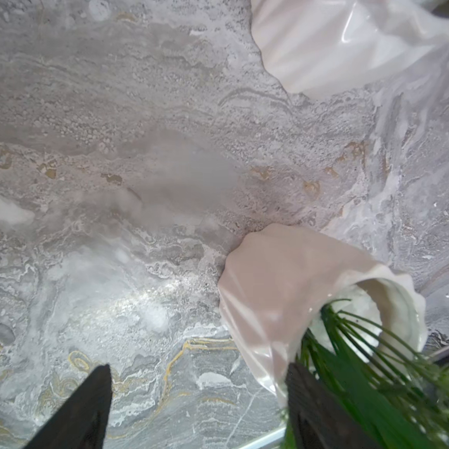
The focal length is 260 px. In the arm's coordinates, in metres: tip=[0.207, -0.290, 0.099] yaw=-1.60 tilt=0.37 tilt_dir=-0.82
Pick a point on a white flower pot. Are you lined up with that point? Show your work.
White flower pot: at (320, 265)
Spot straight below the gripper: (167, 280)
Gap right in the picture: about 0.065 m
Gap up in the picture: about 0.026 m
Picture right, in the arm's axes = (cos(yaw), sin(yaw)) = (cos(-1.60), sin(-1.60)) = (-0.029, -1.000)
Picture up, in the arm's axes = (-sin(yaw), cos(yaw)) = (1.000, -0.029)
Move = gap right * picture right + gap up * picture up = 0.065 * (-0.029, -1.000) + 0.026 * (1.000, -0.029) = (0.024, -0.066) m
New position = tip + move = (0.207, -0.290) + (0.024, -0.066) = (0.231, -0.356) m
Distance to move = sqrt(0.024^2 + (-0.066)^2) = 0.070 m
Lined up (within 0.02 m)? 0.070 >= 0.02, so no
